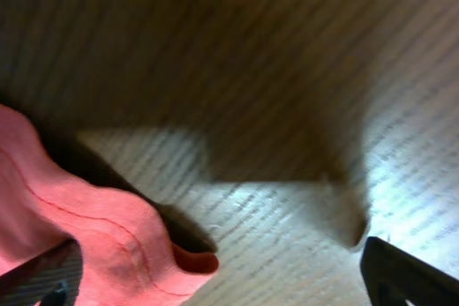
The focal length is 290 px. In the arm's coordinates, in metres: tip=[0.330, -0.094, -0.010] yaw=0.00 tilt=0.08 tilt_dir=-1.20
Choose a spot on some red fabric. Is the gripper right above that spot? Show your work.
Red fabric: at (16, 205)
Where the gripper would land: (218, 256)
Error right in the image ≈ -0.060 m
Error up in the image ≈ 0.023 m
Image right, in the arm's axes = (cos(yaw), sin(yaw)) = (cos(0.00), sin(0.00)) = (1.000, 0.000)
Image up, in the arm's axes = (-sin(yaw), cos(yaw)) = (0.000, 1.000)
Move = error right · image right + error up · image up = -0.060 · (1.000, 0.000) + 0.023 · (0.000, 1.000) = (-0.060, 0.023) m
Goal = tip + move = (0.330, -0.094) + (-0.060, 0.023) = (0.270, -0.071) m
Length of the move = √((-0.060)² + 0.023²) = 0.064 m
Lined up (within 0.02 m)? 0.064 ≥ 0.02, so no
